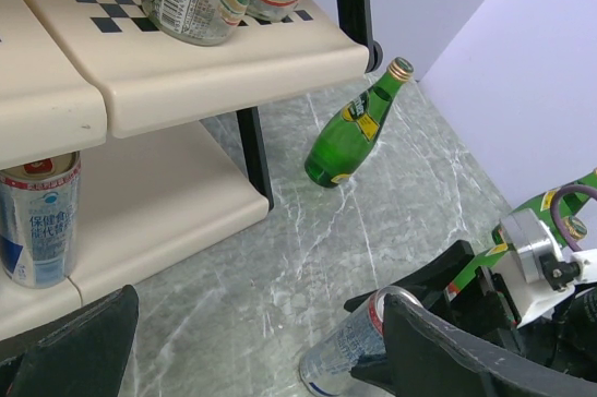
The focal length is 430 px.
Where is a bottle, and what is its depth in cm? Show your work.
Location: (346, 141)
Edge pixels: (315, 182), (406, 61)
Size in the image = √((406 − 315)² + (182 − 61)²) = 151 px
Real size ≈ 18.9 cm
Distance from the camera = focal length × real size / size in the image = 430 × 18.9 / 151 = 53.8 cm
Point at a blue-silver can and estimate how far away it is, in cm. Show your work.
Location: (356, 339)
Edge pixels: (342, 321), (372, 355)
Size in the image = √((372 − 342)² + (355 − 321)²) = 45 px
Real size ≈ 3.9 cm
Distance from the camera = focal length × real size / size in the image = 430 × 3.9 / 45 = 37.3 cm
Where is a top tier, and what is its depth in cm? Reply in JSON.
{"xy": [159, 81], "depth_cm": 21.6}
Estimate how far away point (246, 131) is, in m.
0.479
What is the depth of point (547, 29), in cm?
74.0
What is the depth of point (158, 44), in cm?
23.5
